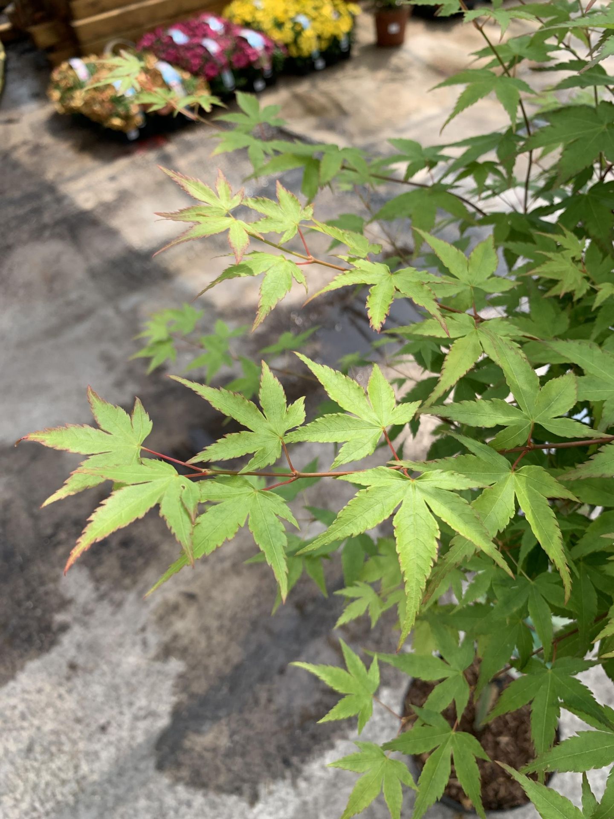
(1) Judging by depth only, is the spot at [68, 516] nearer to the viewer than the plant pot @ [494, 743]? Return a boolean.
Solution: False
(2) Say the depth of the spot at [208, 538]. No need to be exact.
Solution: 0.7 m.
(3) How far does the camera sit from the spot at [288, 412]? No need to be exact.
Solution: 0.8 m.
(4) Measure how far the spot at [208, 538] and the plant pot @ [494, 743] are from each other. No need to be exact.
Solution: 0.7 m.
